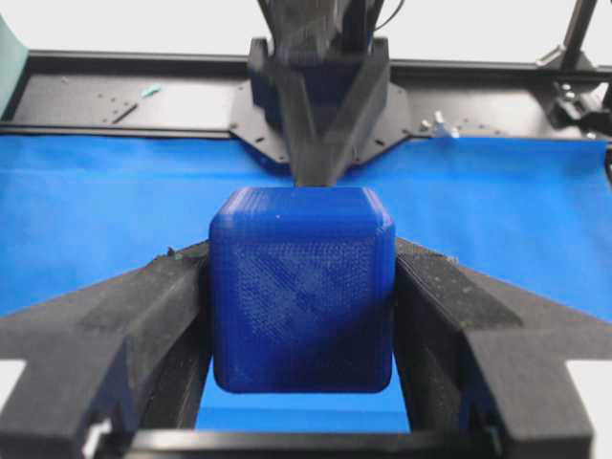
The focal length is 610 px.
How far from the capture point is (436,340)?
0.347 ft

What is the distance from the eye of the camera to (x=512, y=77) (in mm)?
780

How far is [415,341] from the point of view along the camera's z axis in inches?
5.26

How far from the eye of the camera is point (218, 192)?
61.4 cm

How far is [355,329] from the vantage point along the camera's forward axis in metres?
0.112

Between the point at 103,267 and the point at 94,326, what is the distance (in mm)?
468

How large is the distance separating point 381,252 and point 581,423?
4.5 centimetres

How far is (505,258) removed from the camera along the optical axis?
1.819 feet

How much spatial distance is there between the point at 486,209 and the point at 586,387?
54.2 cm

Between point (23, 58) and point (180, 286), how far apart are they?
77.9 cm

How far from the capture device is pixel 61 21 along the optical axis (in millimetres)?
894

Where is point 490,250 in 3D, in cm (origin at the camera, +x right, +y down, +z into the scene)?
(17.9, 2.2, 56.1)

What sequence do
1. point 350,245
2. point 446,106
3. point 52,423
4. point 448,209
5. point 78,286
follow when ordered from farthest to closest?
point 446,106, point 448,209, point 78,286, point 350,245, point 52,423

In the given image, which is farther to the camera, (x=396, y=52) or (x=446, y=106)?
(x=396, y=52)

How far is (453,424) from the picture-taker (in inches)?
4.67

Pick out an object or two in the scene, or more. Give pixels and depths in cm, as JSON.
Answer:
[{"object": "block", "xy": [301, 302], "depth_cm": 11.1}]

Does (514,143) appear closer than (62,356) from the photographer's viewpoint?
No

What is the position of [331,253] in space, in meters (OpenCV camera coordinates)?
(0.006, 0.005, 0.109)
